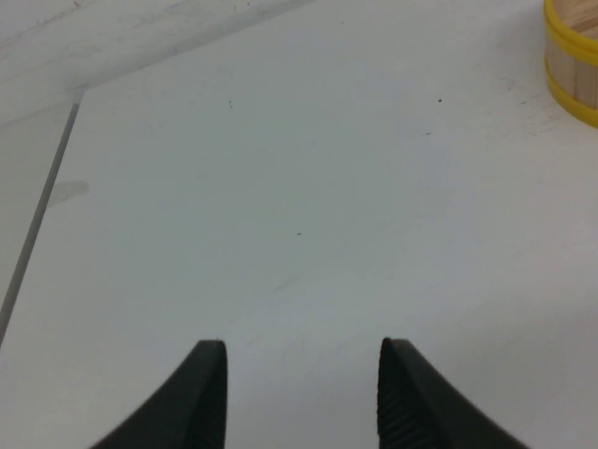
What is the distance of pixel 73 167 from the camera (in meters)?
0.670

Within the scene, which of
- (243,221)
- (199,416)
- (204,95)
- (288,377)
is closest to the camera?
(199,416)

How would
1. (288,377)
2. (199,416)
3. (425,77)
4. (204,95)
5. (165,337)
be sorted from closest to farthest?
(199,416) < (288,377) < (165,337) < (425,77) < (204,95)

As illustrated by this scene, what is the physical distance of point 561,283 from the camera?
0.348m

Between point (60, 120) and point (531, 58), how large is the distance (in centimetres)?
61.3

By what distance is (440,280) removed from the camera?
378mm

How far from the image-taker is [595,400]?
29.4cm

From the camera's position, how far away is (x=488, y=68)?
0.528m

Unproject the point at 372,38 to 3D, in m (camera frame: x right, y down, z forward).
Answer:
(0.083, -0.209, 0.642)

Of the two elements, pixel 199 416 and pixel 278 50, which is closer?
pixel 199 416

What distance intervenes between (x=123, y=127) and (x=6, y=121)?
30.6cm

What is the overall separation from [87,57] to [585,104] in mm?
675

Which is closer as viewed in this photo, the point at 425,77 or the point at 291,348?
the point at 291,348

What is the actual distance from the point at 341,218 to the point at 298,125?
0.154m

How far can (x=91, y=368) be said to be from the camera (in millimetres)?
428

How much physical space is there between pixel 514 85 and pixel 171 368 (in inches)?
14.56

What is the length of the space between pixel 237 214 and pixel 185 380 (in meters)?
0.411

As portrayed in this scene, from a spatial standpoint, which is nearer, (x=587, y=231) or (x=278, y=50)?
(x=587, y=231)

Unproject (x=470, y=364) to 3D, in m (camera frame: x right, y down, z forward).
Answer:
(0.100, 0.081, 0.330)

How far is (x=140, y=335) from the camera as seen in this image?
17.15 inches

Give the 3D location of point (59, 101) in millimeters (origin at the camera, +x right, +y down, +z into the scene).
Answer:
(-372, -191, 867)

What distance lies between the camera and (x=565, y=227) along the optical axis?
376 millimetres

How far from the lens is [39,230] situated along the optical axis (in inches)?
23.46
